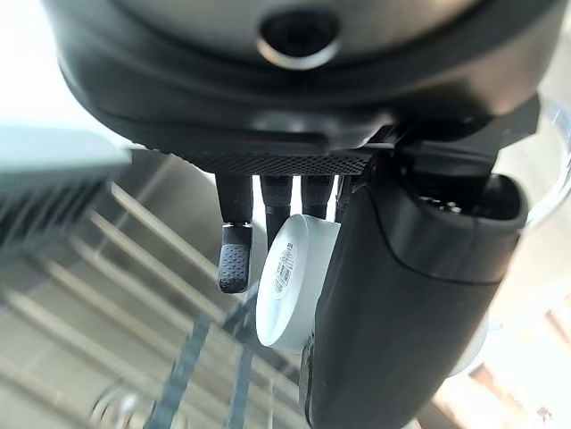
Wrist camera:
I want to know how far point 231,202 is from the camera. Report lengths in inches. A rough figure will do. around 6 in
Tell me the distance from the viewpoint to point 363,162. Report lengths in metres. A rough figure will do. around 0.09 m
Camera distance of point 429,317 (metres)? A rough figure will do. around 0.06 m
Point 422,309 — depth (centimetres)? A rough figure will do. around 6 cm
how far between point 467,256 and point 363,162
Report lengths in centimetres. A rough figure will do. around 5 cm
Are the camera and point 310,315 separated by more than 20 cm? no
